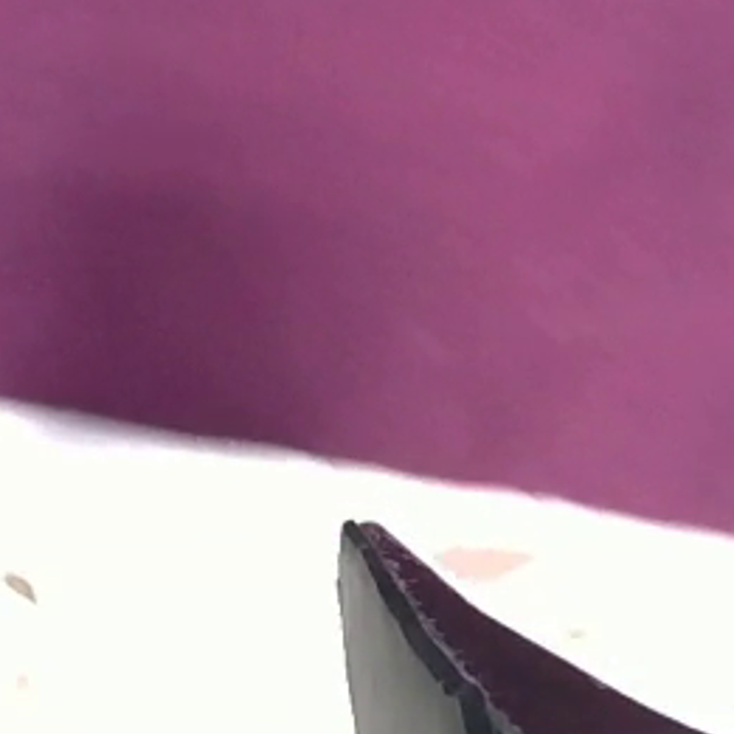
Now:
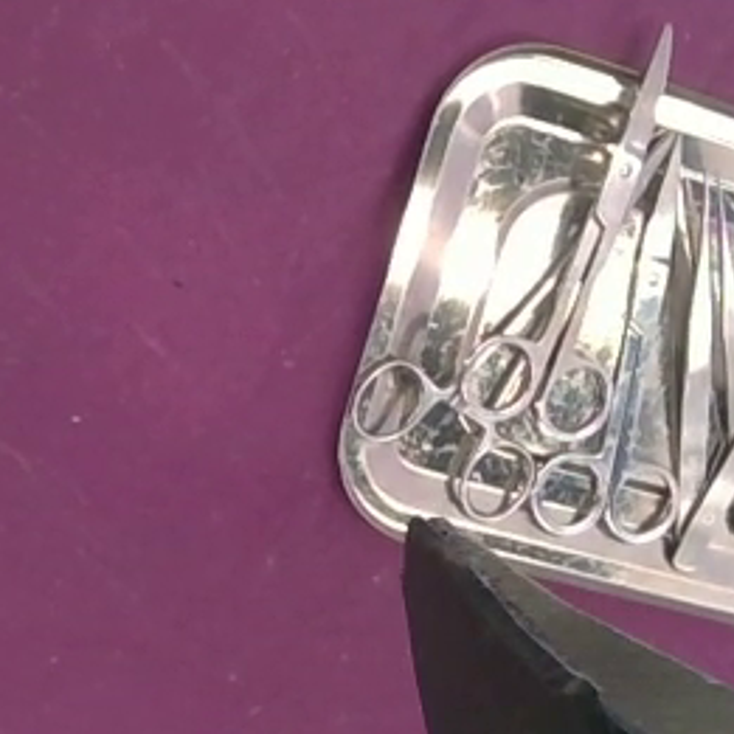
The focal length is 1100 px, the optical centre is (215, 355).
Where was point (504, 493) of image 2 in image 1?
out of view
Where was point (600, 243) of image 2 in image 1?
out of view
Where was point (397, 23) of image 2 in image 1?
out of view
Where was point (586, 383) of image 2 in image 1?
out of view
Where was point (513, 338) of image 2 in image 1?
out of view
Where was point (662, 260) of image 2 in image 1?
out of view
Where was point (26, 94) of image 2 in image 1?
out of view
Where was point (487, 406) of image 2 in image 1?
out of view
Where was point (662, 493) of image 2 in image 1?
out of view
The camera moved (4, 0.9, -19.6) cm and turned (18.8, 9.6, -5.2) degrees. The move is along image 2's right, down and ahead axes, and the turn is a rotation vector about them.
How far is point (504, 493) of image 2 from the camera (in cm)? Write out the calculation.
Match in image 1: out of view, so can't triangulate
Depth by eye ~ 36.7 cm
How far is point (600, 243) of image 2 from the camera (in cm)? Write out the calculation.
Match in image 1: out of view, so can't triangulate
Depth by eye ~ 35.7 cm
